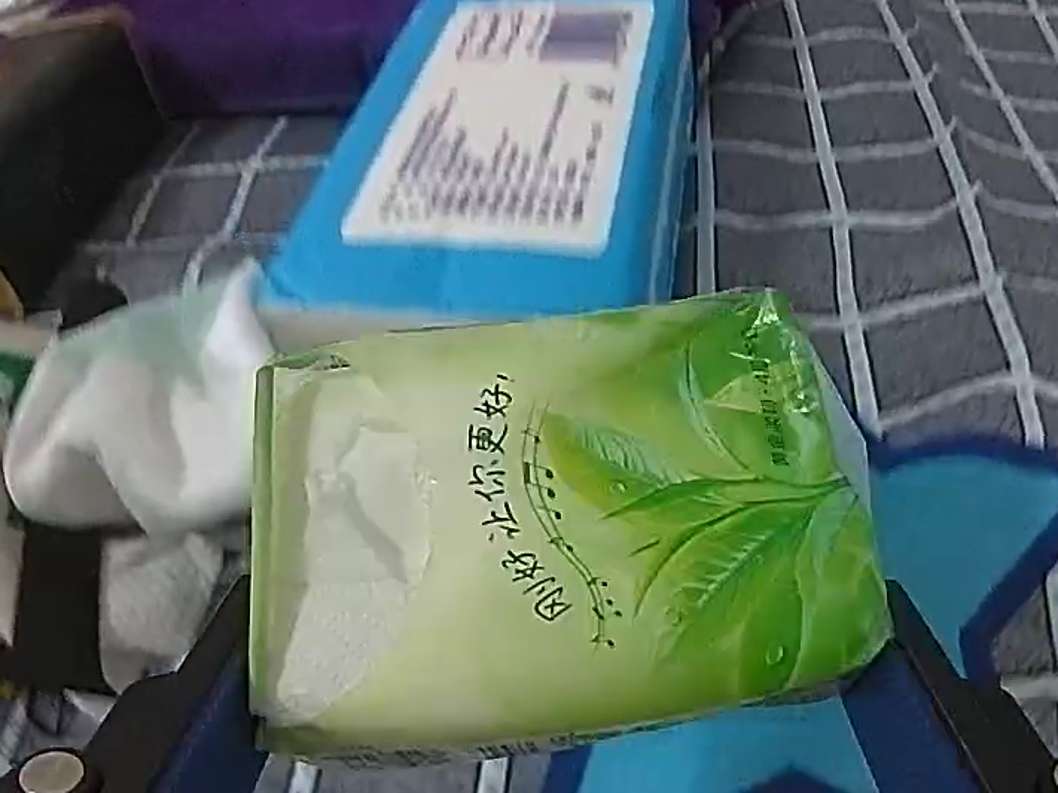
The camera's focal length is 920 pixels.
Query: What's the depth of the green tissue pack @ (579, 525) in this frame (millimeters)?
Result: 102mm.
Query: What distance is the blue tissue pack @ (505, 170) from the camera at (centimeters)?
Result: 22.0cm.
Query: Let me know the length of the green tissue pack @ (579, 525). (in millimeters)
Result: 72mm.
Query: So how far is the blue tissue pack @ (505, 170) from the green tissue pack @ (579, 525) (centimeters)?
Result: 13.5cm.
